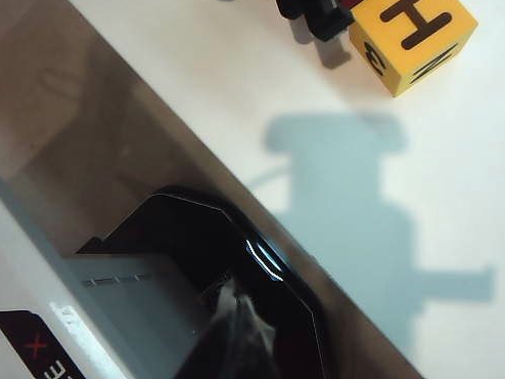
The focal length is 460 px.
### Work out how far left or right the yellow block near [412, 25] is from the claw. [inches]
right by 3 in

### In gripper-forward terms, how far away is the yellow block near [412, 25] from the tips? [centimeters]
19 cm

